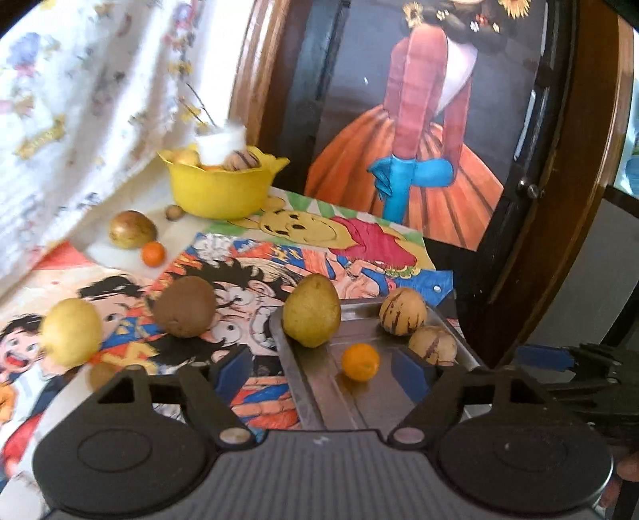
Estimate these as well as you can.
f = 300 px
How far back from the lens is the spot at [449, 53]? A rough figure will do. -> 59 centimeters
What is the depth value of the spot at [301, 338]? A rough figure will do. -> 26 centimeters
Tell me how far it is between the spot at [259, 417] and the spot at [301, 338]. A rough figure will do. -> 8 centimeters
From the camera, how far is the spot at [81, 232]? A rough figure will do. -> 29 centimeters
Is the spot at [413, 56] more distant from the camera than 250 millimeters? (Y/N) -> Y
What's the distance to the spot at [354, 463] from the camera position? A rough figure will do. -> 5 centimeters
